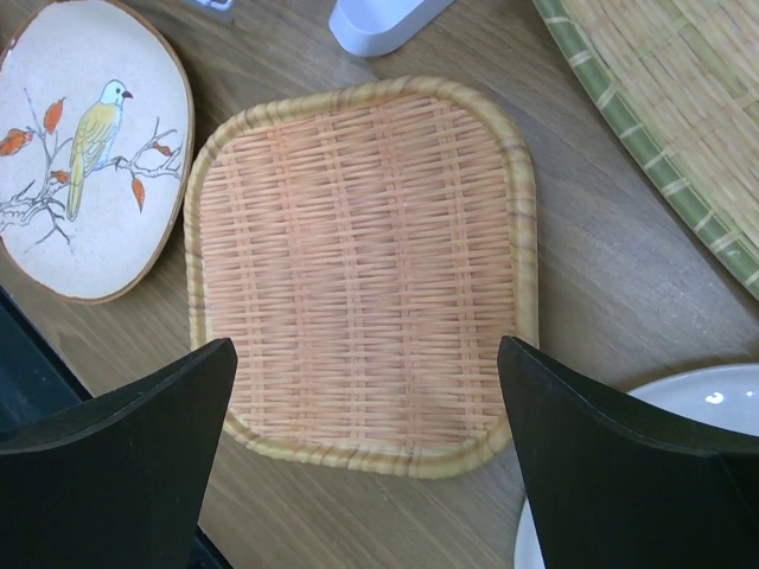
The off-center distance of the bird plate at pixel (99, 115) from the gripper centerline is 18.7 centimeters left.
Of the yellow woven-look plate at pixel (362, 257) and the pale plate at pixel (713, 396), the manipulator's fingertips sit nearer to the yellow woven-look plate.
Projected onto the approach axis, the distance from the fingertips to the bird plate at pixel (99, 115) comes to 21.4 centimeters.
